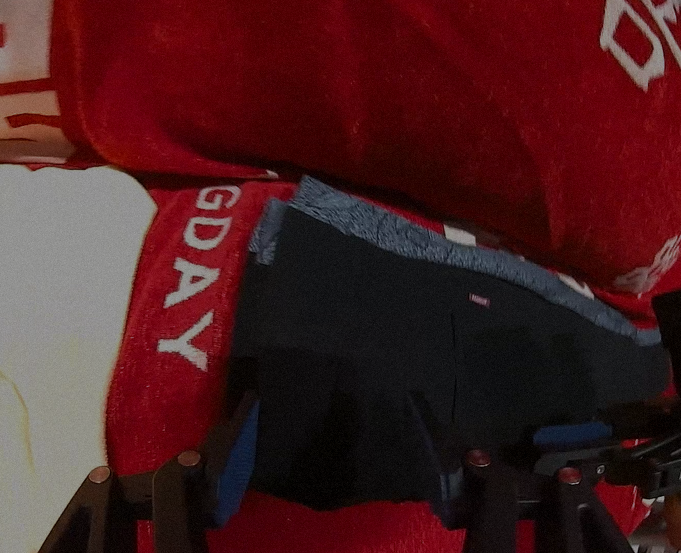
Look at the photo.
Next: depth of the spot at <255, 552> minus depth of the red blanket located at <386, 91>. -0.047 m
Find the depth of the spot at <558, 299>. 0.263 m
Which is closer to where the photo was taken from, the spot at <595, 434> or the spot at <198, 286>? the spot at <595, 434>
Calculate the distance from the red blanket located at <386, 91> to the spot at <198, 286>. 0.166 m
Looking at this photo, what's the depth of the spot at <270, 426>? 0.142 m
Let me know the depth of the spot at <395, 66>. 0.149 m
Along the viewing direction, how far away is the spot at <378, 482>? 0.146 m
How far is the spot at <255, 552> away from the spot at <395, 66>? 0.277 m
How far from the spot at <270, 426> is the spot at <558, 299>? 0.285 m
